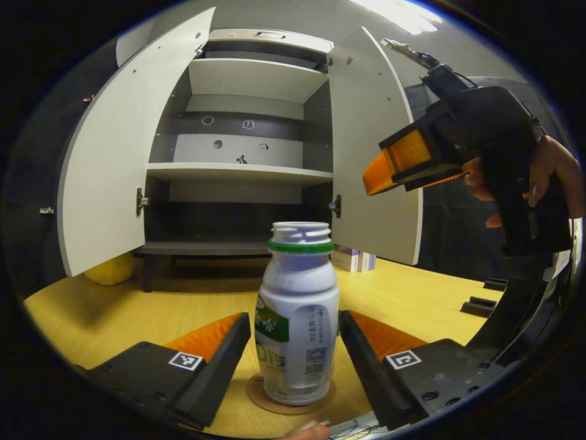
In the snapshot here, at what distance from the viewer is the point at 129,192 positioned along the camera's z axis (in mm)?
266

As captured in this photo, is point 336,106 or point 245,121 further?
point 245,121

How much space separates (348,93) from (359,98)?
61 mm

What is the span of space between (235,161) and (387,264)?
735 millimetres

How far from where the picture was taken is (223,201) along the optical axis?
63.8cm

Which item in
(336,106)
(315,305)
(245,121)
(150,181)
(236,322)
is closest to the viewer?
(315,305)

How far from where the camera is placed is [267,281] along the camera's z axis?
0.111 meters

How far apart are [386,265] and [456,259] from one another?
0.515 meters

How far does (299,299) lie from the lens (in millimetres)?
100

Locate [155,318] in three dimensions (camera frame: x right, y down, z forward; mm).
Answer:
(-265, 213, 261)

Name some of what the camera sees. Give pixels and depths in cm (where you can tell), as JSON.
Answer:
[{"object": "tabletop", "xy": [148, 312], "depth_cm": 27.1}, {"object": "bottle", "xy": [298, 314], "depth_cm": 9.8}, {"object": "coaster", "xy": [289, 409]}, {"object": "cabinet", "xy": [237, 173]}]

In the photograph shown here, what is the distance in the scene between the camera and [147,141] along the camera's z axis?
0.313 metres

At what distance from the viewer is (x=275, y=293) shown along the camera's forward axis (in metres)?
0.104

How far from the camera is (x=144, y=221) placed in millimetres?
361

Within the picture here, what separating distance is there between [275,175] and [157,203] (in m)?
0.346

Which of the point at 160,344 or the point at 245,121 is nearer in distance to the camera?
the point at 160,344

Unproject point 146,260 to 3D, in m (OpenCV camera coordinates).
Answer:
(-0.346, 0.106, 0.360)

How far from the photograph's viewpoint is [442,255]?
0.831 meters
